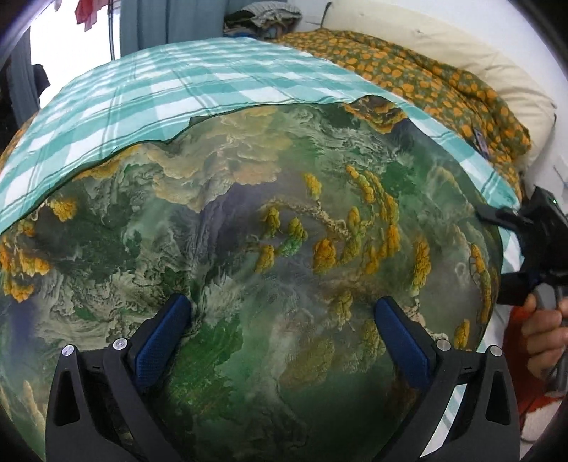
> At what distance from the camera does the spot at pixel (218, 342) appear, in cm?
8.7 cm
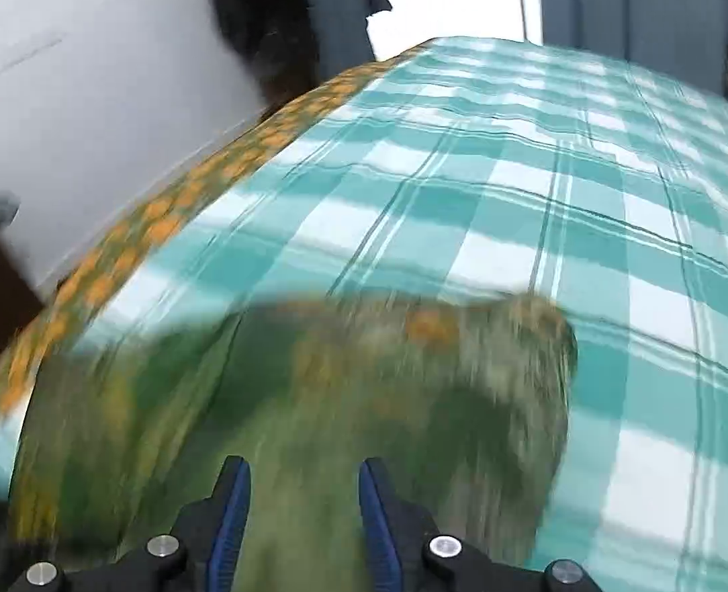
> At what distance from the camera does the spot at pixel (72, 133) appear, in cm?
135.2 cm
